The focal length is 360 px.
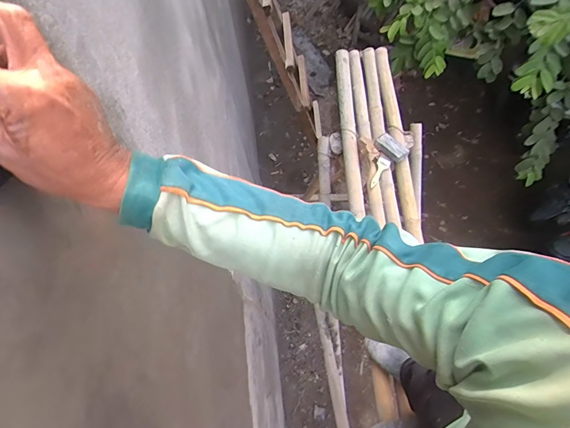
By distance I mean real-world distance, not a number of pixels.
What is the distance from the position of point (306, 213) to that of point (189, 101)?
0.840 metres

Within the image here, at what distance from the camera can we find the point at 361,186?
161.2 cm

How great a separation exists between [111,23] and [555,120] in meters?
2.310

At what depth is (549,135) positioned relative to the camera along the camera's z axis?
2.170 m

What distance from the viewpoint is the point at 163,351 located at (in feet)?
2.177

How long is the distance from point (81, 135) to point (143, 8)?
63.9cm

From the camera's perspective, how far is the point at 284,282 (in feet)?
1.148

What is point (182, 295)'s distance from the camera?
778 millimetres

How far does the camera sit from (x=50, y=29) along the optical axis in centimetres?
41.8

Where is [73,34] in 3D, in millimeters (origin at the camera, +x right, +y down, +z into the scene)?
(-274, -232, 467)

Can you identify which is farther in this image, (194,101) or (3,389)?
(194,101)

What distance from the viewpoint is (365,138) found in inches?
65.98

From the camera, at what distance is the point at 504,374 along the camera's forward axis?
0.209 m

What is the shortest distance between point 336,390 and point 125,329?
1497 millimetres

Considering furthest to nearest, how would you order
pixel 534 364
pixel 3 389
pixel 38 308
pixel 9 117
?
1. pixel 38 308
2. pixel 3 389
3. pixel 9 117
4. pixel 534 364

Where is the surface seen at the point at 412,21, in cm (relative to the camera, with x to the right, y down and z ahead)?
(77.3, -116.6, 218.7)

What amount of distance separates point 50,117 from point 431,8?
8.301ft

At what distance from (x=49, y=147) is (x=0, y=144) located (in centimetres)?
3.2

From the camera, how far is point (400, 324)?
281 millimetres

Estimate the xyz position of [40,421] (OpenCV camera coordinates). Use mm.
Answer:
(-224, 190, 331)

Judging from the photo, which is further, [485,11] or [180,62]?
[485,11]

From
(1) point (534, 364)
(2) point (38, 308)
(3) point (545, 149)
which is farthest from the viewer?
(3) point (545, 149)
